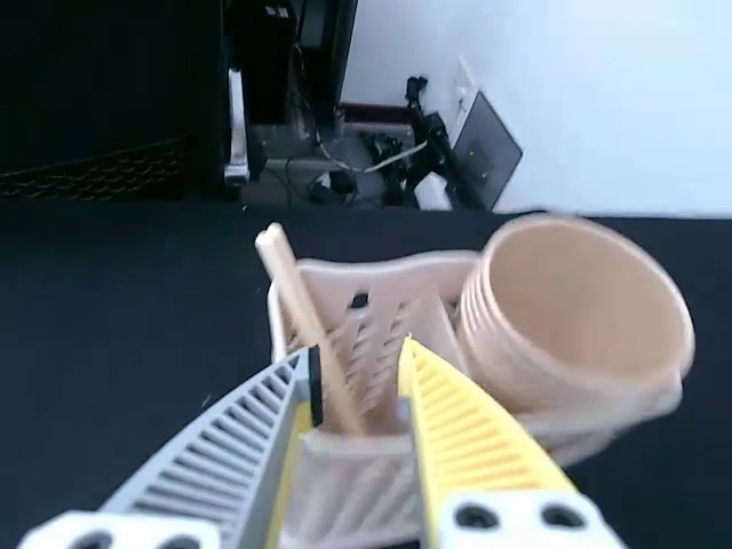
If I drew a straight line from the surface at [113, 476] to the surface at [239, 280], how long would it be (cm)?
Somewhere around 14.9 centimeters.
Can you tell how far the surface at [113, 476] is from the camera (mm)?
289 millimeters from the camera.
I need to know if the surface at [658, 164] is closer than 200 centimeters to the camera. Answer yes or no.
yes
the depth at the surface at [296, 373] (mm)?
Its depth is about 112 millimeters.
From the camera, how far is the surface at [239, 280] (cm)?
The camera is 38.1 centimeters from the surface at [239, 280].
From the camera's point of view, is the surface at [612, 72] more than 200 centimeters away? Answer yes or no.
no
